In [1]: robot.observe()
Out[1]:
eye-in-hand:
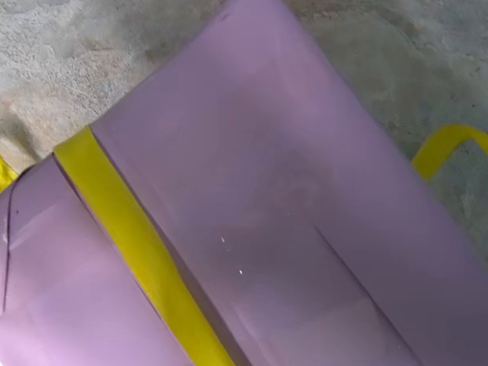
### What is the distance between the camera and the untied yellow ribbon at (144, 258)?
~129 millimeters

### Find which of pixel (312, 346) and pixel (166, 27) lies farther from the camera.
Pixel (166, 27)

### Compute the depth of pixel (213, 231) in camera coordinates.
~138 millimeters

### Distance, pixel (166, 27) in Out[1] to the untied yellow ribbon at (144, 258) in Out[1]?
~182 millimeters

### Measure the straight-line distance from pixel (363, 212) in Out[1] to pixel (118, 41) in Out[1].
~196 millimeters

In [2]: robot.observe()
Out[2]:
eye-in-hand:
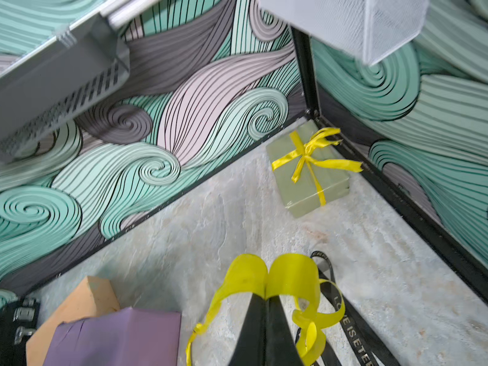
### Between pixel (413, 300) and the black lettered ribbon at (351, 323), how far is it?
~105 millimeters

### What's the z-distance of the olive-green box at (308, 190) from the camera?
~403 millimeters

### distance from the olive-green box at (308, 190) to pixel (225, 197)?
~242 millimeters

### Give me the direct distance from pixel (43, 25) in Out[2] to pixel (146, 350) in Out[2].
~528 millimeters

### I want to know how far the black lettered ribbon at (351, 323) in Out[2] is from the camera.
~319 millimeters

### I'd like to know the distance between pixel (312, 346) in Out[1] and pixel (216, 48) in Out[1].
~100 millimeters

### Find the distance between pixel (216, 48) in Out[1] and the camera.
~141 millimeters

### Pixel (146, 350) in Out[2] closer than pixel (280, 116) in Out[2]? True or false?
True

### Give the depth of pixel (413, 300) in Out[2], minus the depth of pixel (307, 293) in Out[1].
169 millimeters

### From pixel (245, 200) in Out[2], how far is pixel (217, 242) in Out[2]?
~119 millimeters

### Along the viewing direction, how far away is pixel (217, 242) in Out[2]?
~501 millimeters

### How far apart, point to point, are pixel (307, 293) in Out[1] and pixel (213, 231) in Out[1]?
~36 millimeters

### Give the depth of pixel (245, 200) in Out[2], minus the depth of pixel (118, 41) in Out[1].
274 millimeters

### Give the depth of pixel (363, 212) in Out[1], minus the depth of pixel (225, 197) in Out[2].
-420 millimeters

